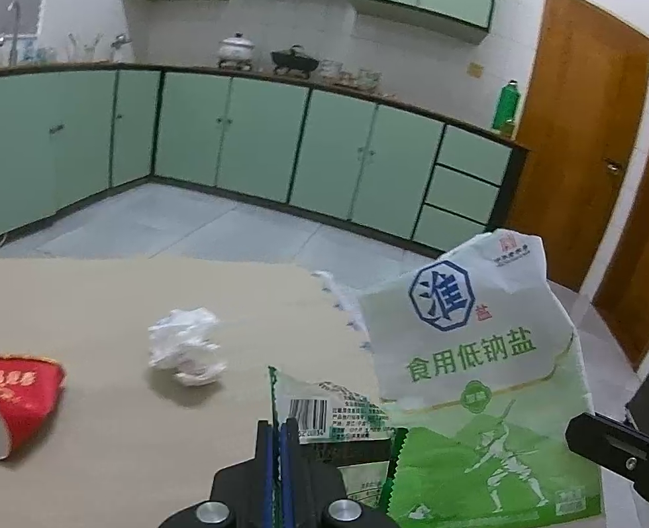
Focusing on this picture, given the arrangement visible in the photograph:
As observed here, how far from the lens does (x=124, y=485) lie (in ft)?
0.647

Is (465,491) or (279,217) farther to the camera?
(279,217)

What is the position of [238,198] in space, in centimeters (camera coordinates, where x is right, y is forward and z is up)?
(-50.5, 236.1, 39.6)

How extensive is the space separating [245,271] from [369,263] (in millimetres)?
1507

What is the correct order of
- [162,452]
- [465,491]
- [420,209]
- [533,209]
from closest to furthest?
[465,491] < [162,452] < [420,209] < [533,209]

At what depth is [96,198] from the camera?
1.962 meters

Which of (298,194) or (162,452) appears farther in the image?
(298,194)

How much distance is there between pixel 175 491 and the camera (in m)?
0.206

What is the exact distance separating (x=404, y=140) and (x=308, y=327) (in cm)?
183.6

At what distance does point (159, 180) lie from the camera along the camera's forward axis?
7.974 ft

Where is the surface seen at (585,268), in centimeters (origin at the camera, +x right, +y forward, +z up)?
(189.2, 249.9, 4.0)

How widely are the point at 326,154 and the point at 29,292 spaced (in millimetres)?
1941

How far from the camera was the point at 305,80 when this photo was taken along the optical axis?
2.055 m

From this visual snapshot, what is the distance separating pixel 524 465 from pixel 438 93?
258.9 cm

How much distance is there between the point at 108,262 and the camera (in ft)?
1.416

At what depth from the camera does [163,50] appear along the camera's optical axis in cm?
258.4

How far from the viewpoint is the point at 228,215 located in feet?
7.022
